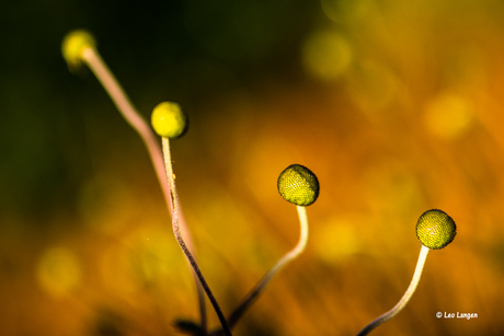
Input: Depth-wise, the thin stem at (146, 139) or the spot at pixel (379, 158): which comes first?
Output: thin stem at (146, 139)
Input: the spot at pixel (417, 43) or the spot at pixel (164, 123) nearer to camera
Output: spot at pixel (164, 123)
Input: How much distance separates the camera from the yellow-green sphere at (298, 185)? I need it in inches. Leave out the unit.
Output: 4.1
